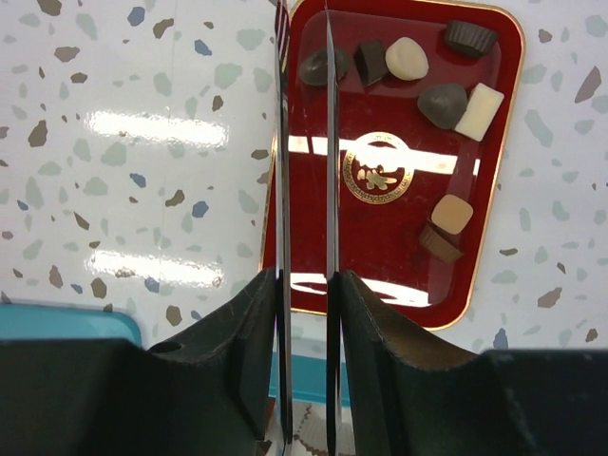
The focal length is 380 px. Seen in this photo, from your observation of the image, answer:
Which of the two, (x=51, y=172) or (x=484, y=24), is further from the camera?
(x=51, y=172)

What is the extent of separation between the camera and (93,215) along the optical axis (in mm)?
318

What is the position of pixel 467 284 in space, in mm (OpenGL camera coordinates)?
(122, -40, -290)

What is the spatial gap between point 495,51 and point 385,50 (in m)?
0.083

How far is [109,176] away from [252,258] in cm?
13.8

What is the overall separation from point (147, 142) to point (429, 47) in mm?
233

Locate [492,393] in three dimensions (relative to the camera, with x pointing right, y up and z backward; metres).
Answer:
(0.016, -0.014, -0.032)

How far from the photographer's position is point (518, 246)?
30.1 cm

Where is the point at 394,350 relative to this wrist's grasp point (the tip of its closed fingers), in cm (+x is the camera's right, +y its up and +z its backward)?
(1.7, -0.4, 7.9)

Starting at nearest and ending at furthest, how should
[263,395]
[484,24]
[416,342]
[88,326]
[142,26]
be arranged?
[416,342] → [263,395] → [484,24] → [142,26] → [88,326]

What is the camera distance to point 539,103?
281 mm

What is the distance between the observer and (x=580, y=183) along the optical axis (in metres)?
0.289

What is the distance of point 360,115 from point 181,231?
0.175 meters

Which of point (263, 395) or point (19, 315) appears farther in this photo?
point (19, 315)

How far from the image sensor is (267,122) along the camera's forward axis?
0.971 ft

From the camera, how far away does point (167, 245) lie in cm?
31.9

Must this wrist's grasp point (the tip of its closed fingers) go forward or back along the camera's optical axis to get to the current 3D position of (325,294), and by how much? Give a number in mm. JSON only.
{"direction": "forward", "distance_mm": 171}

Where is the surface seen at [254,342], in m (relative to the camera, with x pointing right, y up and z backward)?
(-0.013, -0.025, -0.088)

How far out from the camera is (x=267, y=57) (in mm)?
287

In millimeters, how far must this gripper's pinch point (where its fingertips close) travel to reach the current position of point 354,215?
160

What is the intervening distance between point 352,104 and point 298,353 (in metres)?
0.213

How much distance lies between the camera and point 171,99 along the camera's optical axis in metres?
0.297

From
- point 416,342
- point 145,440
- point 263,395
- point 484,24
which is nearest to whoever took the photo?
point 145,440

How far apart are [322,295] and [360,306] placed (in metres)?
0.215

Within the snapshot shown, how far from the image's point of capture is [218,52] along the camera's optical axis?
0.948 ft

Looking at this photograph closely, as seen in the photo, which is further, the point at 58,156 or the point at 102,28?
the point at 58,156

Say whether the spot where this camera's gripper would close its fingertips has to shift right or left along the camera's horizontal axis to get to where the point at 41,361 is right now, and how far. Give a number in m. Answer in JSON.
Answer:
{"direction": "left", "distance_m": 0.023}
